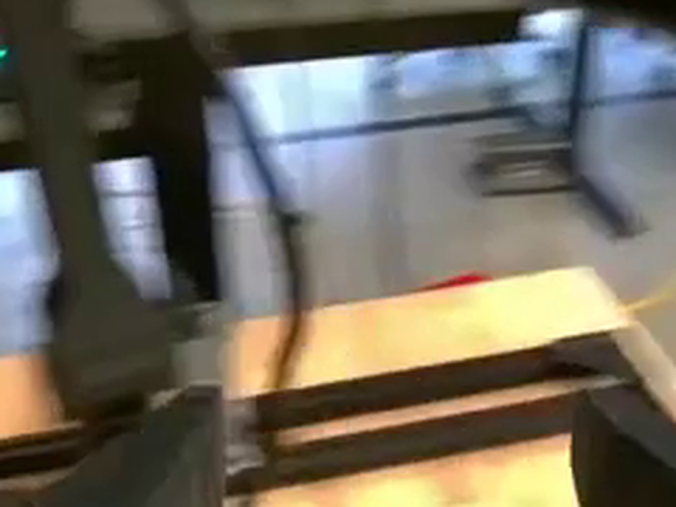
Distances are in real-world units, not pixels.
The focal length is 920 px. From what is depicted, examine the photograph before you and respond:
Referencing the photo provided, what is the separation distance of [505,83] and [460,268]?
3.340 ft

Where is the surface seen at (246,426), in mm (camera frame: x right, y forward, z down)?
(-64, 637, 122)

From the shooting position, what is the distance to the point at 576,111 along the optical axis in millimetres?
2510

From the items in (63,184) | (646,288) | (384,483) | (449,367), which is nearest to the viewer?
(63,184)

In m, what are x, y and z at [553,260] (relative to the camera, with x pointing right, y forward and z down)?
(0.527, 2.245, 0.018)

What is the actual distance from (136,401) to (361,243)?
178.3cm

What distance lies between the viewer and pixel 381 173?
2.635 m

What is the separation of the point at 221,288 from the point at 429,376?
0.297 m

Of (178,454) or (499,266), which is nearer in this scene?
(178,454)

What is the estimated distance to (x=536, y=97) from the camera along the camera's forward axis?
287.4 centimetres

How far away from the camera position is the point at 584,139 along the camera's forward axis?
8.357 feet

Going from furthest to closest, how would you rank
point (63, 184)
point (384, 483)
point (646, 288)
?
point (646, 288), point (384, 483), point (63, 184)

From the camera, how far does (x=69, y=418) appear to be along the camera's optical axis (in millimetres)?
540

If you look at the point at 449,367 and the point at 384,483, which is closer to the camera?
the point at 384,483

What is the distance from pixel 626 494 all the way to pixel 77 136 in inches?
16.52

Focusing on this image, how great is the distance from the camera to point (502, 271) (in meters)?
2.204

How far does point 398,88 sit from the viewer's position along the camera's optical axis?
10.268 ft

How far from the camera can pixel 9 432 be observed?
66.2 centimetres

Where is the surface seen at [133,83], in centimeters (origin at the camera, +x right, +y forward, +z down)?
(-18.1, 80.6, -15.1)

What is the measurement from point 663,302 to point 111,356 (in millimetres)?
1800

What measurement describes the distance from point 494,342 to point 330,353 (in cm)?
13.1

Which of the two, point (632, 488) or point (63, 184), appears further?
point (63, 184)

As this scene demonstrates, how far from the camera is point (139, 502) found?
74 millimetres
